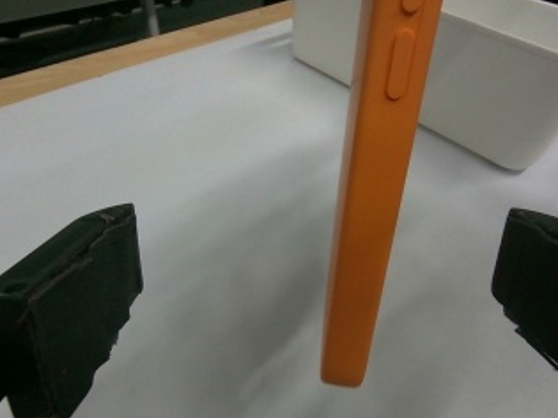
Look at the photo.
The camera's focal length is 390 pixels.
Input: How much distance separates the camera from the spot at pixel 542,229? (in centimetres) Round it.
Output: About 8 cm
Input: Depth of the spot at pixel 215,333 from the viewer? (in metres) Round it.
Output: About 0.20 m
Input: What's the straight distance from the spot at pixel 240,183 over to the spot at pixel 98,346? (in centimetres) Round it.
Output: About 21 cm
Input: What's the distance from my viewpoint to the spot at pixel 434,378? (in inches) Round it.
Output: About 7 in
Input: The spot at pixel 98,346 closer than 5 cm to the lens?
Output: No
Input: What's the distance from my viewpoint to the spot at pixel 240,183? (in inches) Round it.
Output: About 11 in
